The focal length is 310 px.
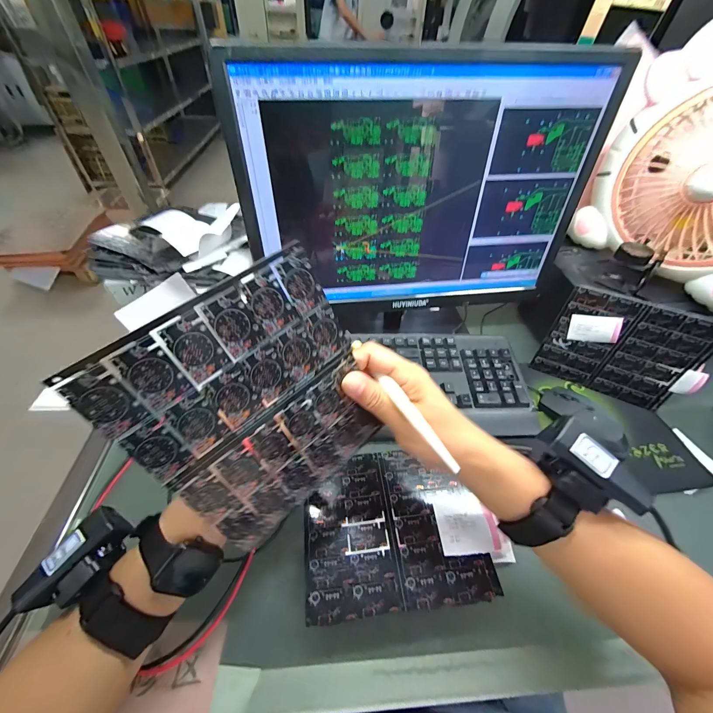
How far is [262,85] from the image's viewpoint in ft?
0.99

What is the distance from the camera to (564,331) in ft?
1.47

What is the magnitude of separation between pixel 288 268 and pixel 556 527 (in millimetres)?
255

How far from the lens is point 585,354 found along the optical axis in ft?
1.49

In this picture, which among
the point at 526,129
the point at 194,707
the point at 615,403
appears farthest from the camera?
the point at 615,403

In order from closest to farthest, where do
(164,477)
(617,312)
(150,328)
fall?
1. (150,328)
2. (164,477)
3. (617,312)

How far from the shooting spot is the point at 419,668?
0.28 m

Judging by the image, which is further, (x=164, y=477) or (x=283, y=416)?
(x=283, y=416)

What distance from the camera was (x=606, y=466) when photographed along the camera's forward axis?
21.4 cm

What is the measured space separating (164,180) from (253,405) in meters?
2.75

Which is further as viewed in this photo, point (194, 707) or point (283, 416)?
point (194, 707)

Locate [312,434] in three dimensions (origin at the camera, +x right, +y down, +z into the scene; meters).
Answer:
(-0.033, 0.058, 0.229)

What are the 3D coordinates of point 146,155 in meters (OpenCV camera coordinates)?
(-1.382, -1.322, 2.036)

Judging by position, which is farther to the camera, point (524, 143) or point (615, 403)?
point (615, 403)

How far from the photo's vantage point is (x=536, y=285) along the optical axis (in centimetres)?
49.6

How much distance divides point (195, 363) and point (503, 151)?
0.41 m

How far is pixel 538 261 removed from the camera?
1.538ft

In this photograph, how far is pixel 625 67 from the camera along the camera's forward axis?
1.092 ft

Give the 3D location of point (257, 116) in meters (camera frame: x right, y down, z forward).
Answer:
(-0.102, -0.246, 0.317)

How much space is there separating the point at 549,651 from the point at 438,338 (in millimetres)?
361

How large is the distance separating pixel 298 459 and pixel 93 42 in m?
2.55

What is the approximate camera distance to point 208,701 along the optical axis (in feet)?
0.83

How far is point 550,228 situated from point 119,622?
24.30 inches
